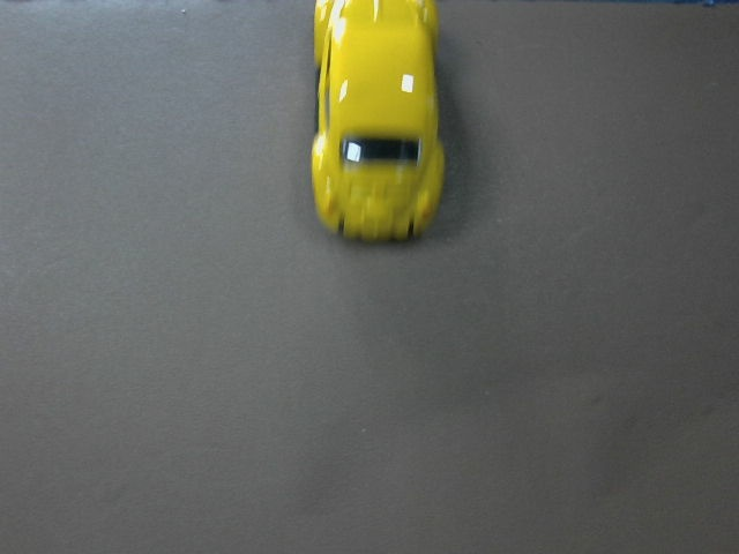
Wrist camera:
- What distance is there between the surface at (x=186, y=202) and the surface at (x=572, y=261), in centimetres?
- approx 14.4 centimetres
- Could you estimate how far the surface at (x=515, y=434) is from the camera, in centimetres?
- I'd say 17.9 centimetres.
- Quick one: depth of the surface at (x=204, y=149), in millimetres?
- Maybe 204 millimetres.
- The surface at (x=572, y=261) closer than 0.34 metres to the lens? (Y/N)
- Y
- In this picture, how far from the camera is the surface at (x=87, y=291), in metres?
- About 0.185 metres from the camera.
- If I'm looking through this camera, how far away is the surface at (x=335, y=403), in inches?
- It's 7.0 inches away.
